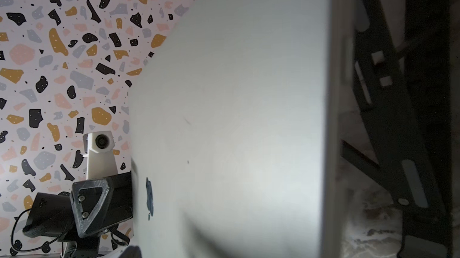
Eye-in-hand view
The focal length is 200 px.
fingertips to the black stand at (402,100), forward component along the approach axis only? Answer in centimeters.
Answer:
Counting only the direction the gripper points, the black stand at (402,100) is ahead of the jaw tips by 7.6 cm.
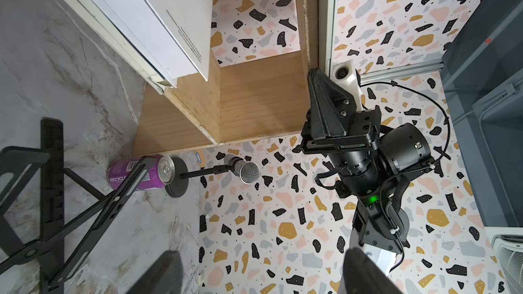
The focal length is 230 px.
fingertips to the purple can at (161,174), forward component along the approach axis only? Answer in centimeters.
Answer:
Counting only the direction the gripper points, the purple can at (161,174) is ahead of the jaw tips by 29.6 cm.
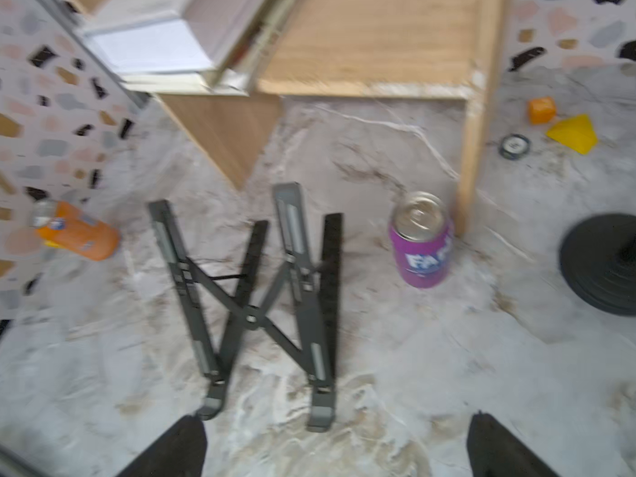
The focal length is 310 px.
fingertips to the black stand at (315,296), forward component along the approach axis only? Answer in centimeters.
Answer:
Counting only the direction the gripper points, the black stand at (315,296) is ahead of the jaw tips by 20.8 cm.
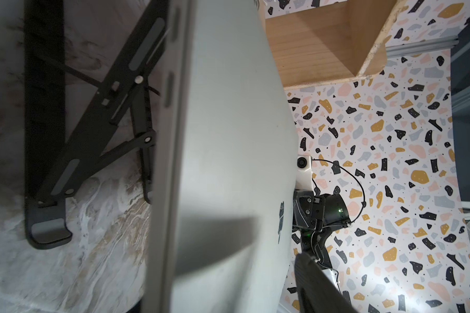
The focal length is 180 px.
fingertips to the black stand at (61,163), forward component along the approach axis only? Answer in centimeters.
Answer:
Counting only the direction the gripper points, the black stand at (61,163) is ahead of the jaw tips by 7.7 cm.
